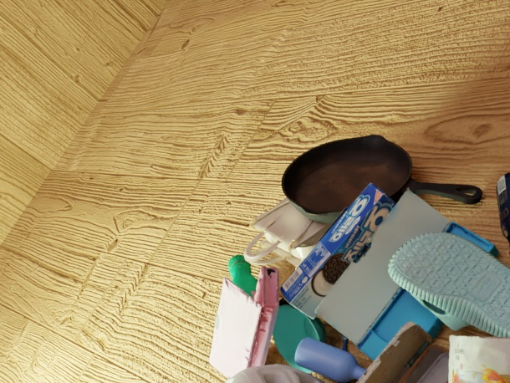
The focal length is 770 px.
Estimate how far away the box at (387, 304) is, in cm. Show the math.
Endpoints: (459, 225), (362, 352)
Physical span ≈ 24.3 cm
Span in the image = √((459 − 362)² + (352 − 225)²) = 160 px
Distance from the camera = focal length × physical span ÷ span in the image = 770 × 24.3 ÷ 160 = 116.9 cm
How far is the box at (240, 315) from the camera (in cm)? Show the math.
Endpoints: (262, 266), (242, 370)
Physical span ≈ 17.7 cm
Span in the image = √((262 − 242)² + (370 − 266)²) = 106 px
Distance from the camera = focal length × physical span ÷ span in the image = 770 × 17.7 ÷ 106 = 128.6 cm
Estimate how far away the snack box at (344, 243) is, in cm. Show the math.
Endpoints: (384, 192), (294, 307)
Physical span ≈ 22.8 cm
Span in the image = √((384 − 294)² + (307 − 192)²) = 146 px
Distance from the camera = focal length × physical span ÷ span in the image = 770 × 22.8 ÷ 146 = 120.2 cm
